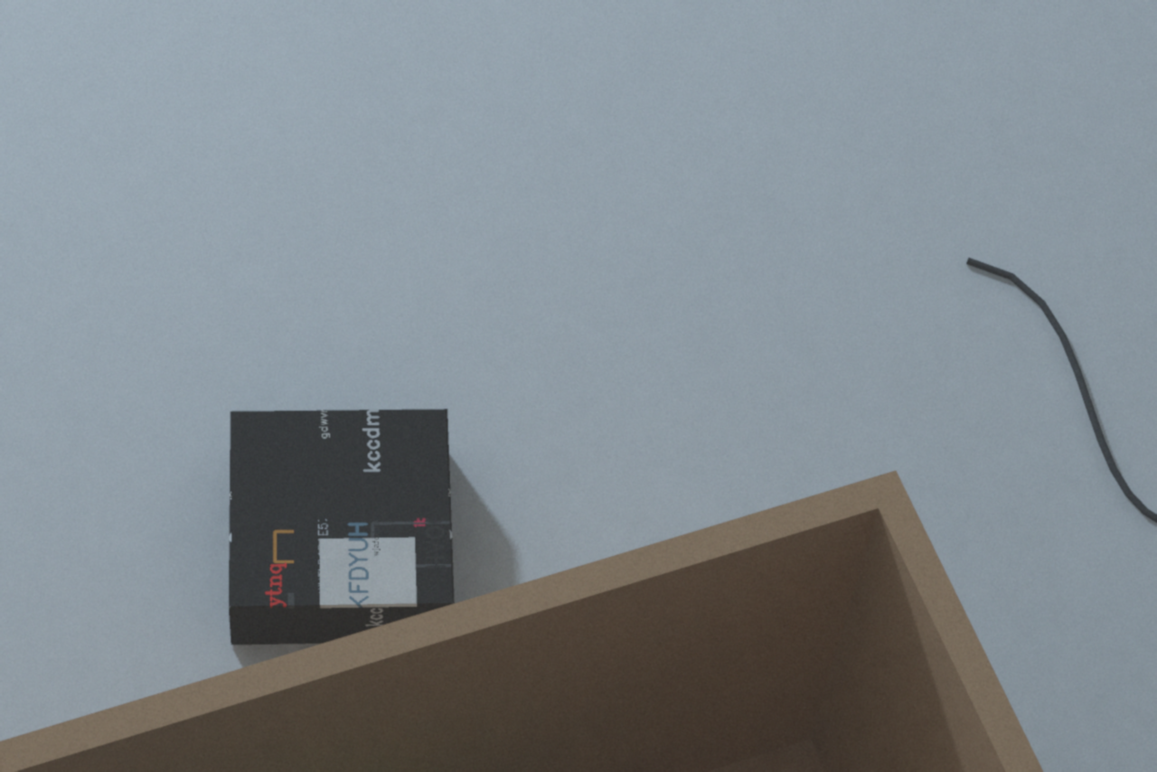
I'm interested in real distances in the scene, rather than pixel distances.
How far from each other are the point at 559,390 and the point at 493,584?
88mm

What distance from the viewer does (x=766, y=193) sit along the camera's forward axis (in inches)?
49.12

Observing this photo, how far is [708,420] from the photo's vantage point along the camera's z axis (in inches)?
46.83

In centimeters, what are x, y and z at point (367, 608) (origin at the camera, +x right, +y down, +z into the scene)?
(-7.5, 7.9, 110.7)

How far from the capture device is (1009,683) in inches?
44.82

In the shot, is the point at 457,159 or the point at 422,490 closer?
the point at 422,490

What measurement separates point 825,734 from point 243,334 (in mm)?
276

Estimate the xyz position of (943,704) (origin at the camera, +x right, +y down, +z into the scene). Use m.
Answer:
(0.113, 0.099, 0.969)

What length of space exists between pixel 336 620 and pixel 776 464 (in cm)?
18.3

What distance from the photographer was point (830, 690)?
1.079 meters

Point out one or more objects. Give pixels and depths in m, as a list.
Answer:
- box (336, 522): 1.122 m

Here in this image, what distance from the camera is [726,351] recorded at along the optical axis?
120.7 cm

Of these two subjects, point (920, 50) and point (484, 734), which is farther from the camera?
point (920, 50)

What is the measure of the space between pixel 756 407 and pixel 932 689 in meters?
0.239

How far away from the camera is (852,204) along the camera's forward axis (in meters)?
1.247

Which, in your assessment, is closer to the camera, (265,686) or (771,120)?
(265,686)

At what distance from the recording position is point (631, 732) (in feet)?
3.458

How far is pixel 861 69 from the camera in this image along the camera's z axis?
4.212ft
